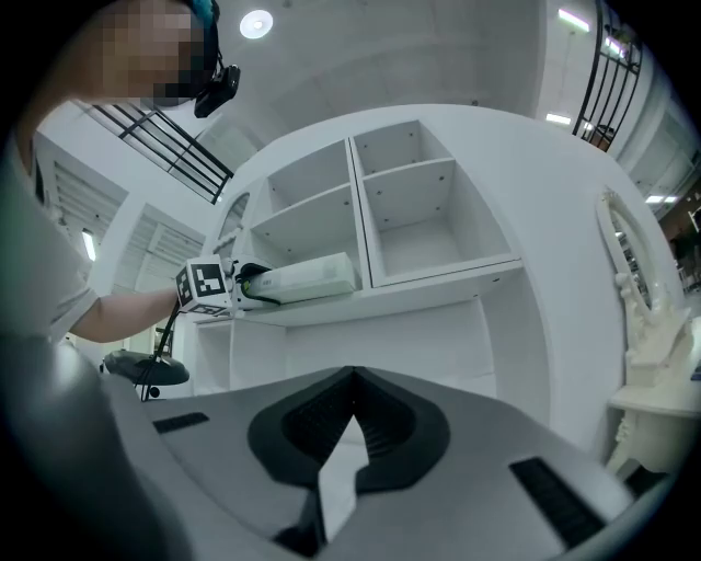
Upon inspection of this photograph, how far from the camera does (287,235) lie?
1.907ft

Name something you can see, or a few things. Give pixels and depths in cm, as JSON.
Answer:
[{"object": "box", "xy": [309, 276], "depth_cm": 30.3}, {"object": "shelf", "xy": [438, 287], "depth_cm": 28.2}]

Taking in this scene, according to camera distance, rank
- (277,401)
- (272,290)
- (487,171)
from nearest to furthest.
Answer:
(277,401)
(272,290)
(487,171)

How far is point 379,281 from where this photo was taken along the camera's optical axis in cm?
29.9

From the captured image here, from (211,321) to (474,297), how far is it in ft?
2.74

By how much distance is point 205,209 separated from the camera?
58.14 inches

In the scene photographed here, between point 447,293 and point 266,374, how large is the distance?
572mm

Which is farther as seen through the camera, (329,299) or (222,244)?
(222,244)

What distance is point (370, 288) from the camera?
0.993 feet

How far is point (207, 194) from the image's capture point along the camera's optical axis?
1.64 m

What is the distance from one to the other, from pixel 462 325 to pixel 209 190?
292.3 centimetres

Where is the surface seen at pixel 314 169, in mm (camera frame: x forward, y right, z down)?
(636, -166, -493)

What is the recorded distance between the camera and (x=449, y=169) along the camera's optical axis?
360 millimetres

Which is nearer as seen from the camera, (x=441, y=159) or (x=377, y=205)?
(x=441, y=159)

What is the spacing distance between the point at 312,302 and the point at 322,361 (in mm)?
294

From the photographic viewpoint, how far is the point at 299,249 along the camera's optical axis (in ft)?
2.22

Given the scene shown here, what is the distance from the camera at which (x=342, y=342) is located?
0.53m

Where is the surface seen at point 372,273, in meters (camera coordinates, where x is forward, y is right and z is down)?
(0.310, 0.038, -0.015)
